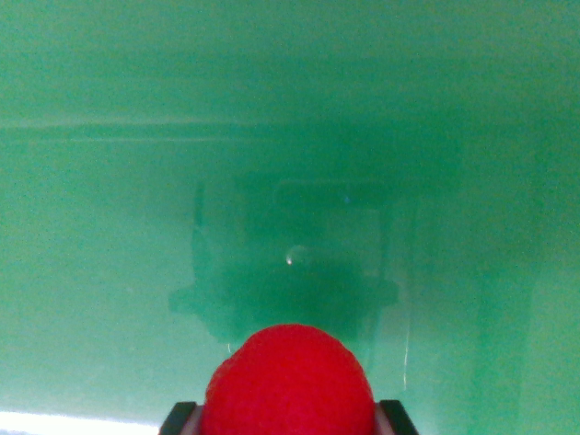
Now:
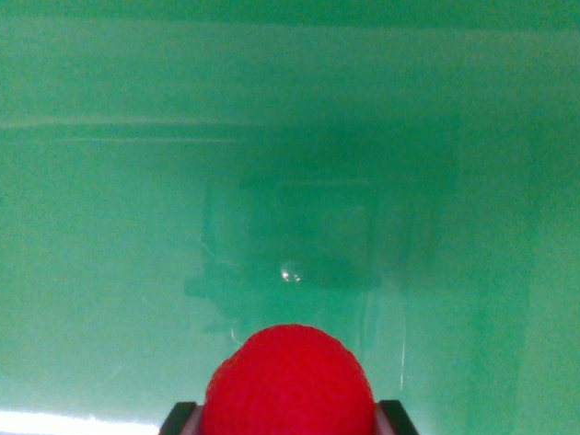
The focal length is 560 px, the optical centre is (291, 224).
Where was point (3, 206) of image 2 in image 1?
out of view
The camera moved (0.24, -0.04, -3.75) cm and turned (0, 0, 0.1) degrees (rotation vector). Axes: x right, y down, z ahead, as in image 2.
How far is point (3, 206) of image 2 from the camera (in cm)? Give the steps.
Match in image 1: out of view, so can't triangulate
Estimated depth ≈ 18.8 cm
